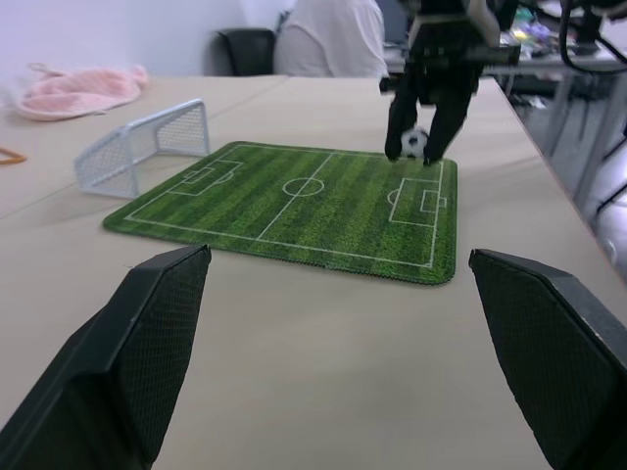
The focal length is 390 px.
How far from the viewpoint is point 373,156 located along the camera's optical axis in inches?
14.35

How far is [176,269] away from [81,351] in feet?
0.080

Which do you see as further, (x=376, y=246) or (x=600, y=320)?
(x=376, y=246)

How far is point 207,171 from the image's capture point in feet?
1.128

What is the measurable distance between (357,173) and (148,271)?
270 mm

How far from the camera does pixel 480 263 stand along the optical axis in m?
0.095

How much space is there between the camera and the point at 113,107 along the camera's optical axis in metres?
0.608

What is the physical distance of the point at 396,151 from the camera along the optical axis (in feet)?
1.000

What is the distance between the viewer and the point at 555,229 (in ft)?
0.820

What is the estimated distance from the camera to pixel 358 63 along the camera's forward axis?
106.0 centimetres

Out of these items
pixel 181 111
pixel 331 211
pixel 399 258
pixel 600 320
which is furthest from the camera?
pixel 181 111

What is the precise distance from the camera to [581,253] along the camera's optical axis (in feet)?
0.746

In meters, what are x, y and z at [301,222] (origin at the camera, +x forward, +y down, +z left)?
(0.258, -0.009, 0.008)

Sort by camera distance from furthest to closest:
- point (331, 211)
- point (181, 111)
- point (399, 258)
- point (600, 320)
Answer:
point (181, 111)
point (331, 211)
point (399, 258)
point (600, 320)

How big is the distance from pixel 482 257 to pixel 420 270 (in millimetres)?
114

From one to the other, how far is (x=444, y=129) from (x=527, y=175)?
11.1cm

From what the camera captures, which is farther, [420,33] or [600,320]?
[420,33]

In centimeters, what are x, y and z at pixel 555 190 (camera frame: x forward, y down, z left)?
(30.0, -3.7, -19.1)

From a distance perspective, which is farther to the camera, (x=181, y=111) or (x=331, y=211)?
(x=181, y=111)

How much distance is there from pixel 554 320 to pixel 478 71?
0.830ft

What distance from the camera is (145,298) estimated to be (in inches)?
2.60

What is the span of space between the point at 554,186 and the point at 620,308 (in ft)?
0.499

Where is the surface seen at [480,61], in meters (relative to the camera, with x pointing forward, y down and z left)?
(0.259, -0.120, -0.113)
